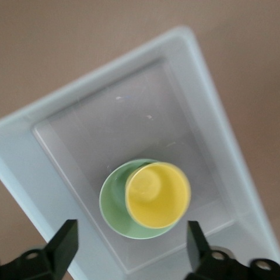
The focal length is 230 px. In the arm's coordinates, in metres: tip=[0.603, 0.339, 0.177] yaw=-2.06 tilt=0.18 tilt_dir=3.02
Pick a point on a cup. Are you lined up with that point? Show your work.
Cup: at (158, 194)
Where the gripper would land: (132, 153)
Error right in the image ≈ 0.036 m
Error up in the image ≈ -0.055 m
Image right, in the arm's axes = (cos(yaw), sin(yaw)) = (cos(-2.06), sin(-2.06)) = (-0.470, -0.883)
Image up, in the arm's axes = (-sin(yaw), cos(yaw)) = (0.883, -0.470)
Move = error right × image right + error up × image up = 0.036 × (-0.470, -0.883) + (-0.055) × (0.883, -0.470) = (-0.065, -0.006) m
New position = tip + move = (0.603, 0.339) + (-0.065, -0.006) = (0.538, 0.333) m
Distance to move = √((-0.065)² + (-0.006)²) = 0.065 m
Lined up (within 0.02 m)? 0.065 ≥ 0.02, so no
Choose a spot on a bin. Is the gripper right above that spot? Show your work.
Bin: at (17, 151)
Where the gripper would land: (132, 153)
Error right in the image ≈ -0.137 m
Error up in the image ≈ 0.027 m
Image right, in the arm's axes = (cos(yaw), sin(yaw)) = (cos(-2.06), sin(-2.06)) = (-0.470, -0.883)
Image up, in the arm's axes = (-sin(yaw), cos(yaw)) = (0.883, -0.470)
Move = error right × image right + error up × image up = -0.137 × (-0.470, -0.883) + 0.027 × (0.883, -0.470) = (0.088, 0.108) m
New position = tip + move = (0.603, 0.339) + (0.088, 0.108) = (0.691, 0.447) m
Distance to move = √(0.088² + 0.108²) = 0.139 m
Lined up (within 0.02 m)? 0.139 ≥ 0.02, so no
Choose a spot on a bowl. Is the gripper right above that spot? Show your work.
Bowl: at (111, 204)
Where the gripper would land: (132, 153)
Error right in the image ≈ -0.034 m
Error up in the image ≈ -0.071 m
Image right, in the arm's axes = (cos(yaw), sin(yaw)) = (cos(-2.06), sin(-2.06)) = (-0.470, -0.883)
Image up, in the arm's axes = (-sin(yaw), cos(yaw)) = (0.883, -0.470)
Move = error right × image right + error up × image up = -0.034 × (-0.470, -0.883) + (-0.071) × (0.883, -0.470) = (-0.047, 0.063) m
New position = tip + move = (0.603, 0.339) + (-0.047, 0.063) = (0.556, 0.402) m
Distance to move = √((-0.047)² + 0.063²) = 0.079 m
Lined up (within 0.02 m)? 0.079 ≥ 0.02, so no
